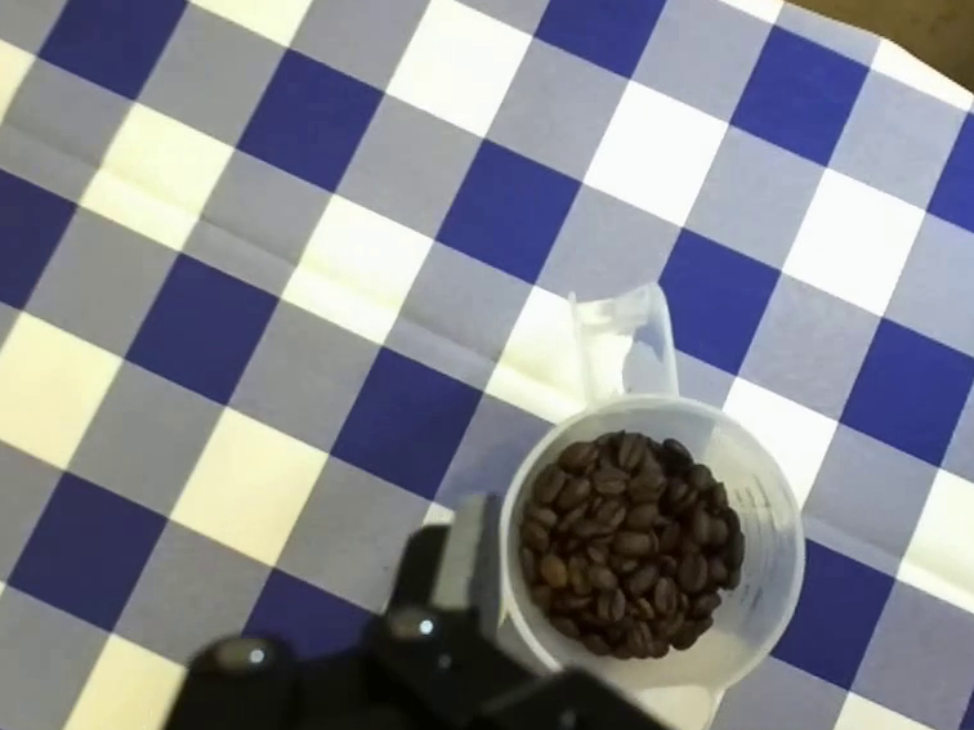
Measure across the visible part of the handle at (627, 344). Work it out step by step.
Actual span ≈ 3.5 cm
Edges: (576, 351), (672, 338)
Apparent span = √((672 − 576)² + (351 − 338)²) = 97 px
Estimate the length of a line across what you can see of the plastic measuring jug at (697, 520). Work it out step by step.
Actual span ≈ 8.6 cm
Edges: (523, 461), (803, 557)
Apparent span = √((803 − 523)² + (557 − 461)²) = 296 px
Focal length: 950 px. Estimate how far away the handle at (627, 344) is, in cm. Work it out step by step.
Distance = focal length × actual span ÷ apparent span = 950 × 3.5 ÷ 97 = 34.3 cm
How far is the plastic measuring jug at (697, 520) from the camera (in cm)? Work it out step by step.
Distance = focal length × actual span ÷ apparent span = 950 × 8.6 ÷ 296 = 27.6 cm
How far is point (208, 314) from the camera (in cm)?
33.8
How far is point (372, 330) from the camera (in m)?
0.340
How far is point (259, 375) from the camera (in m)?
0.336
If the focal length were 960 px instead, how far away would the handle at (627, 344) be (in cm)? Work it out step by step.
Distance = focal length × actual span ÷ apparent span = 960 × 3.5 ÷ 97 = 34.6 cm
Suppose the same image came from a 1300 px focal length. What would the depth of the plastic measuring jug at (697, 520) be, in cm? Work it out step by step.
Distance = focal length × actual span ÷ apparent span = 1300 × 8.6 ÷ 296 = 37.8 cm
